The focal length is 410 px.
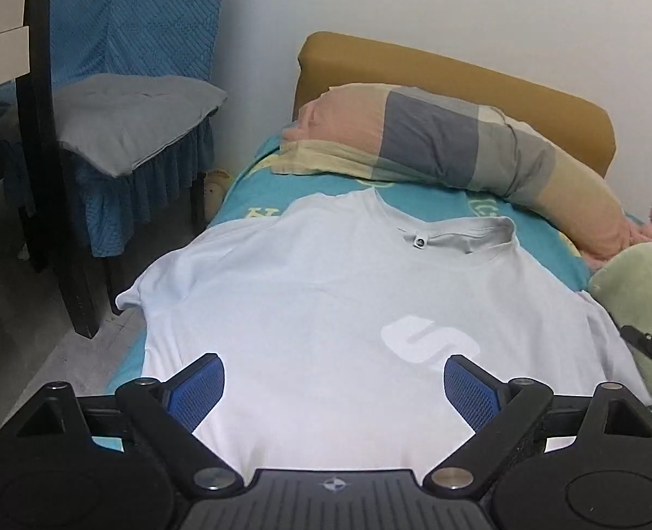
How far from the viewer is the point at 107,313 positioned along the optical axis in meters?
0.854

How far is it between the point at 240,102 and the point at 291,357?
97.6 cm

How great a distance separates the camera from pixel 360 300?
0.397m

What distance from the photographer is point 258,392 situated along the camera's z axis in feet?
1.005

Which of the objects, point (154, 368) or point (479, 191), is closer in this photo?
point (154, 368)

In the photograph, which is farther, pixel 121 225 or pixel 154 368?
pixel 121 225

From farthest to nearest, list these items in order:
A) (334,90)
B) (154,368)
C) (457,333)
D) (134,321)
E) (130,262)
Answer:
(130,262)
(134,321)
(334,90)
(457,333)
(154,368)

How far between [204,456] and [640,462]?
0.267 ft

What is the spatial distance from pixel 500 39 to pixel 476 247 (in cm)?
72.0

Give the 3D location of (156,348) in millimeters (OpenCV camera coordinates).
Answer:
(-148, 73, 329)

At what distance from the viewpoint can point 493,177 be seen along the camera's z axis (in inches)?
24.98

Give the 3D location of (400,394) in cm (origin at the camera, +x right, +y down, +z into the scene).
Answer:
(6.0, 10.4, 31.3)

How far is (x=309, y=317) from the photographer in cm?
37.4

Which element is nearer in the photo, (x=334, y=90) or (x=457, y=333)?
(x=457, y=333)

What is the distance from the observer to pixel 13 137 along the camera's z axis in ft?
1.923

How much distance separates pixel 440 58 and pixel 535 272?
0.657 meters

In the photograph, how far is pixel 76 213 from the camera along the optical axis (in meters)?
0.674

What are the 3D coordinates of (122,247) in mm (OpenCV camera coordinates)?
(-414, -35, 755)

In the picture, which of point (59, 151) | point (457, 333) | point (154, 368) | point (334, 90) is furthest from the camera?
point (334, 90)

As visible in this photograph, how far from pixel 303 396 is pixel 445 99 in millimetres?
628

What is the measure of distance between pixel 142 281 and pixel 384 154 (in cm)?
40.2

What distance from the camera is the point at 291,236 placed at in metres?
0.436

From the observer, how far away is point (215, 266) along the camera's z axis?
1.348ft
